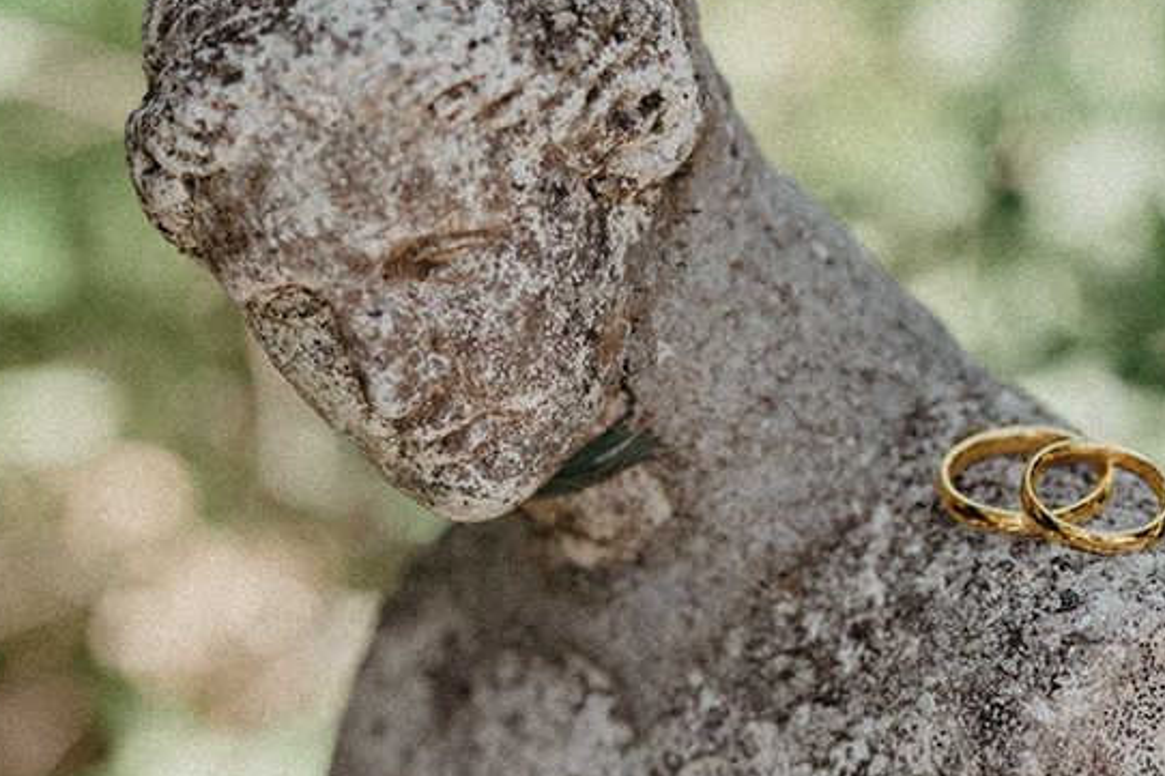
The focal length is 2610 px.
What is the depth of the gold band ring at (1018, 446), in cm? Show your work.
Endpoints: (941, 500), (1083, 438)
True span ≈ 2.2 cm
Span in the image = √((1083 - 941)² + (500 - 438)²) = 155 px
Depth = focal length × true span / span in the image = 2610 × 2.2 / 155 = 37.0 cm
